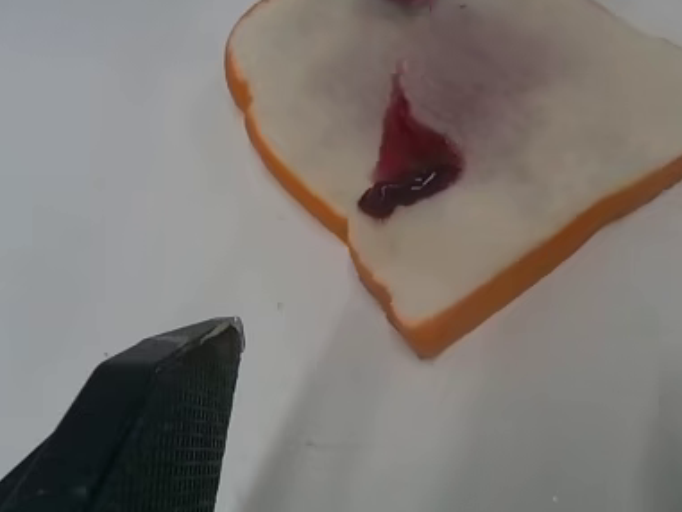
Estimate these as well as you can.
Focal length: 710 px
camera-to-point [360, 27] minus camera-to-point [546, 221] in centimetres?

It's 5.6 cm farther away.

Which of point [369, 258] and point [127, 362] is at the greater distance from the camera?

Looks like point [369, 258].

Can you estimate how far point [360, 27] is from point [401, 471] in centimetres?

They're about 13.5 cm apart.

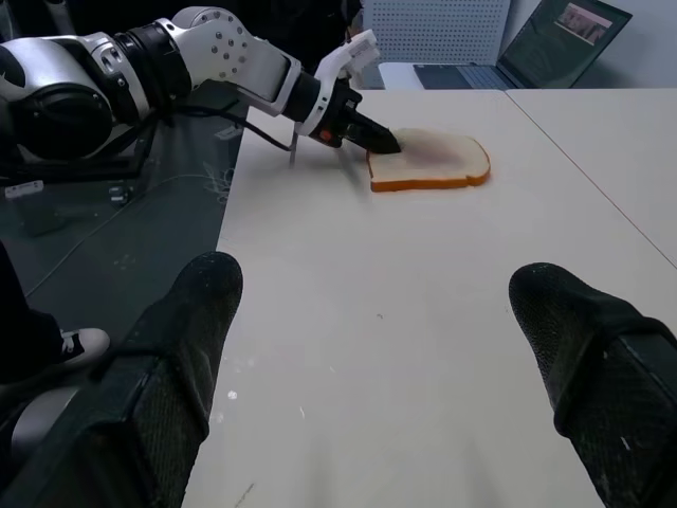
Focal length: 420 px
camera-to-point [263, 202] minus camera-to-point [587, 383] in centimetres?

It's 32.5 cm farther away.

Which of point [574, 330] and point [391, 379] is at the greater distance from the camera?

Looks like point [391, 379].

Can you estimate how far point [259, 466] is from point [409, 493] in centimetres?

They're about 8.0 cm apart.

